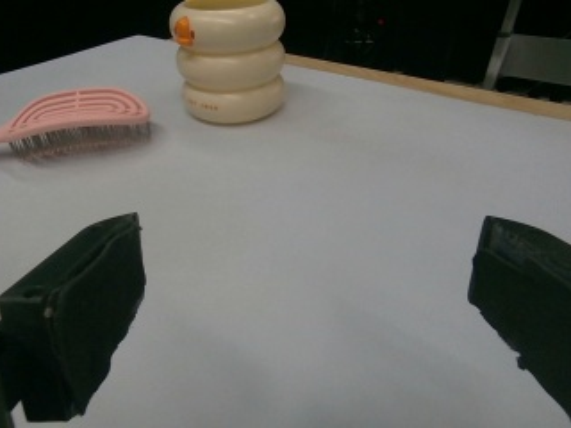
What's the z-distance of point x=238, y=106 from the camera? 13.7 in
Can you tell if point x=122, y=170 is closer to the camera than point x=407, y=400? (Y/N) N
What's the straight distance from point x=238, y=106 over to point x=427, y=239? 8.0 in
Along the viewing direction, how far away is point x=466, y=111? 15.0 in
